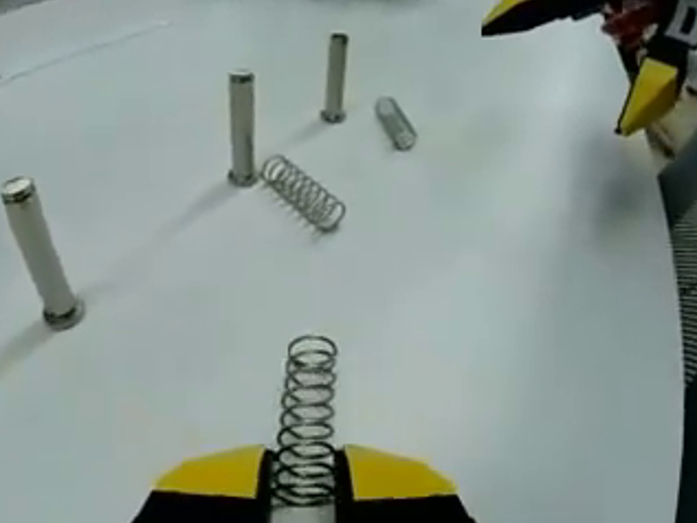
The spot at pixel column 23, row 434 and the spot at pixel column 590, row 304: distance?
(a) 22.6cm
(b) 36.2cm
Answer:
a
What's the depth to the spot at pixel column 647, row 277?
(a) 34.2cm
(b) 20.6cm
Answer:
b
How far is the spot at pixel column 658, row 106 from me, looking through this camera?
(a) 18.9cm
(b) 4.6cm
(c) 2.2cm
(d) 9.3cm
Answer:
a
Range to the spot at pixel column 671, row 62?
(a) 56.2cm
(b) 32.6cm
(c) 19.0cm
(d) 96.7cm
Answer:
c
